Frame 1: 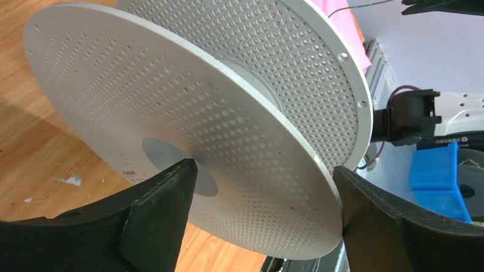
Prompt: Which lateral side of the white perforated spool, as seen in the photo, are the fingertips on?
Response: right

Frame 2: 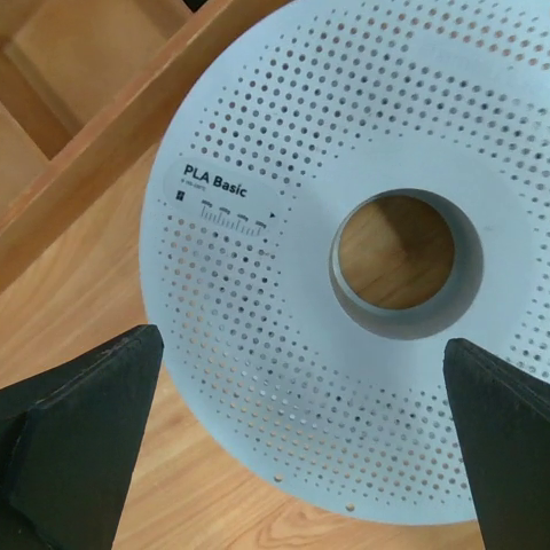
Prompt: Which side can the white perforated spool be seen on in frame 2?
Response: right

